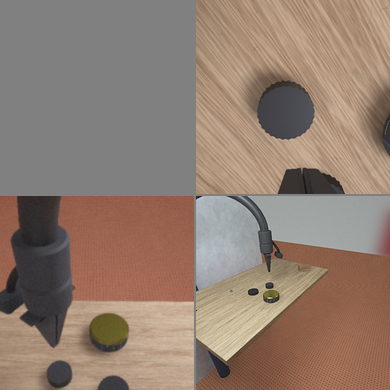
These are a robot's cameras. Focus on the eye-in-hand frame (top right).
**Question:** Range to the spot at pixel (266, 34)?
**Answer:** Roughly 6.6 in.

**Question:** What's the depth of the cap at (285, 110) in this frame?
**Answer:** Roughly 6.6 in.

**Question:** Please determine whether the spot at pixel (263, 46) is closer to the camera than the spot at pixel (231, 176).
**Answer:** Yes.

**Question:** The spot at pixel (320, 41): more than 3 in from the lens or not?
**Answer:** Yes.

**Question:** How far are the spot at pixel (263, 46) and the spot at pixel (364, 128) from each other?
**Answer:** Roughly 4.8 in.

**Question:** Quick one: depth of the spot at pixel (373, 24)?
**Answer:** Roughly 6.7 in.

